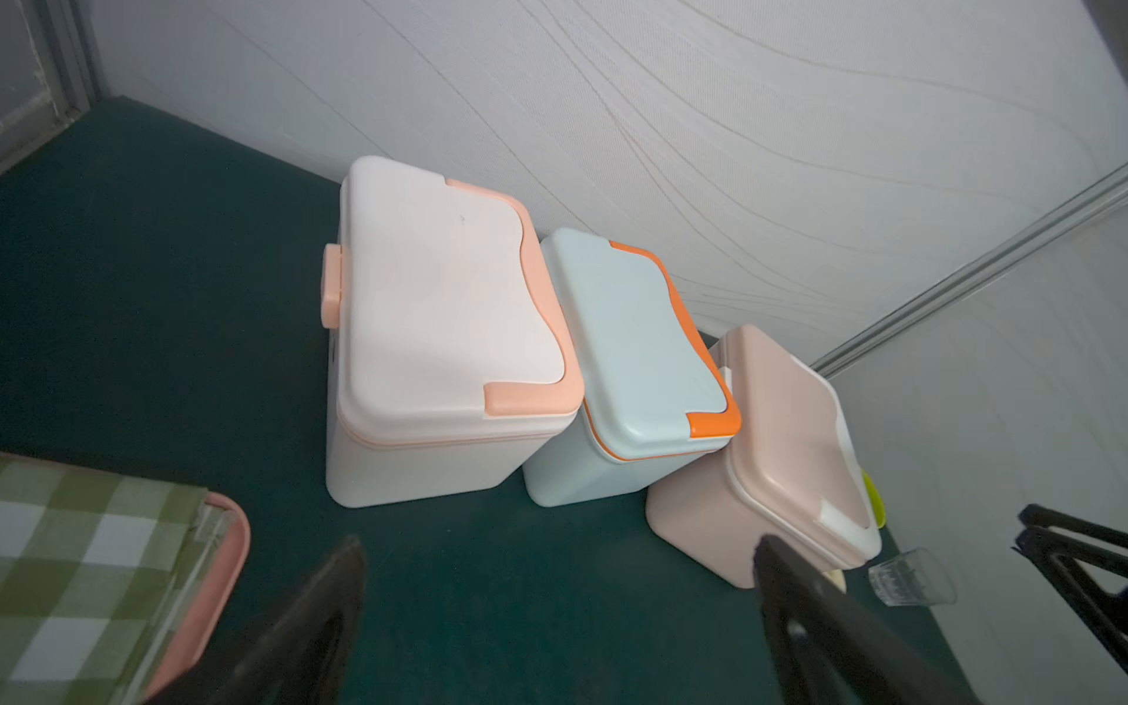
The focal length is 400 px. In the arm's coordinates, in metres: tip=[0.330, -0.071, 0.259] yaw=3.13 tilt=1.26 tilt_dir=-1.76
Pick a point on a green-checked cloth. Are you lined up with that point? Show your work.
Green-checked cloth: pixel (107, 541)
Where the gripper would land if lowered vertically: (378, 671)
Offset right in the picture: about -0.164 m
Offset up in the picture: about 0.047 m
Picture right, in the arm's axes = (cos(yaw), sin(yaw)) = (cos(3.13), sin(3.13)) = (-1.000, 0.012)
Picture up, in the arm's axes = (-sin(yaw), cos(yaw)) = (-0.012, -1.000)
Move = offset right * picture right + offset up * picture up = -0.164 * (-1.000, 0.012) + 0.047 * (-0.012, -1.000) = (0.163, -0.049) m
New position = tip + move = (0.330, -0.071) + (0.163, -0.049) = (0.493, -0.120) m
Distance to move = sqrt(0.163^2 + (-0.049)^2) = 0.170 m
Lined up (within 0.02 m)? 0.170 >= 0.02, so no
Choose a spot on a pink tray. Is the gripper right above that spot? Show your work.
Pink tray: pixel (190, 640)
Where the gripper would land if lowered vertically: (378, 671)
Offset right in the picture: about -0.106 m
Offset up in the picture: about 0.009 m
Picture right, in the arm's axes = (cos(yaw), sin(yaw)) = (cos(3.13), sin(3.13)) = (-1.000, 0.012)
Picture up, in the arm's axes = (-sin(yaw), cos(yaw)) = (-0.012, -1.000)
Move = offset right * picture right + offset up * picture up = -0.106 * (-1.000, 0.012) + 0.009 * (-0.012, -1.000) = (0.106, -0.010) m
New position = tip + move = (0.330, -0.071) + (0.106, -0.010) = (0.436, -0.081) m
Distance to move = sqrt(0.106^2 + (-0.010)^2) = 0.106 m
Lined up (within 0.02 m)? 0.106 >= 0.02, so no
